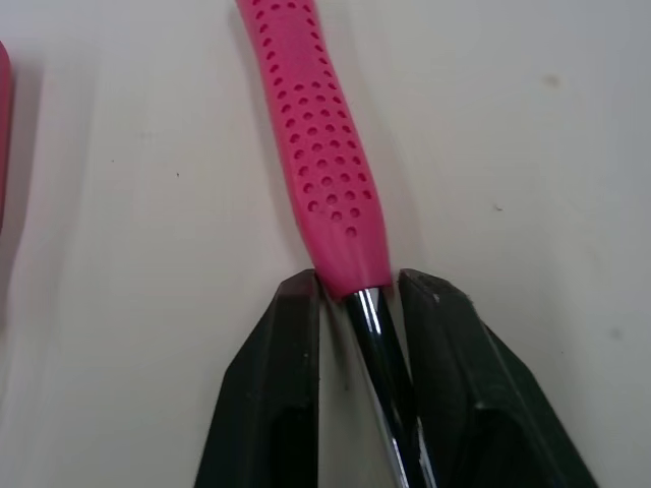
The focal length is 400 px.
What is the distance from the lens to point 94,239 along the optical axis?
10.5 centimetres

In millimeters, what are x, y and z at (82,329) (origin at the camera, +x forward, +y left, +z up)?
(98, 60, -20)

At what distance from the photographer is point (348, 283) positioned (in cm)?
8.9

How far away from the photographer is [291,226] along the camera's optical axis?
10.6 cm

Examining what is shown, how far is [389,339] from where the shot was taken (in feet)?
0.287

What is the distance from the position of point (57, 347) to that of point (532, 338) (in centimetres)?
11.6

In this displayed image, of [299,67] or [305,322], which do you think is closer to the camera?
[305,322]

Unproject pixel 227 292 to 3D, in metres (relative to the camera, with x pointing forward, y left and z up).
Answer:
(0.101, 0.025, -0.011)

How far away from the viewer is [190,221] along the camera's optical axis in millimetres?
106

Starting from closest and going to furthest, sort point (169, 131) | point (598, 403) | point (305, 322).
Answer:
point (305, 322) < point (598, 403) < point (169, 131)

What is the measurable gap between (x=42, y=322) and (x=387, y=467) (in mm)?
90

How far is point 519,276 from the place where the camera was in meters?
0.102

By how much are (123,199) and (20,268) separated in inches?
1.21

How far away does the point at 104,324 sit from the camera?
0.099 meters

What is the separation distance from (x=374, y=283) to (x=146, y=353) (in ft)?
0.189

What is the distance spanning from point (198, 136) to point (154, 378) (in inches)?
2.58

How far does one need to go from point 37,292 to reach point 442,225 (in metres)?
0.106

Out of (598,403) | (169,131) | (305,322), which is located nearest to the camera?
(305,322)

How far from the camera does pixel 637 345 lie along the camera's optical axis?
0.319 ft

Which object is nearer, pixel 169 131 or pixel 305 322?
pixel 305 322

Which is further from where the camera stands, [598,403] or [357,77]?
[357,77]

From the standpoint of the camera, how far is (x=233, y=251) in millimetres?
104

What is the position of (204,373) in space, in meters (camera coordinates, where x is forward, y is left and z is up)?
(0.095, 0.029, -0.030)
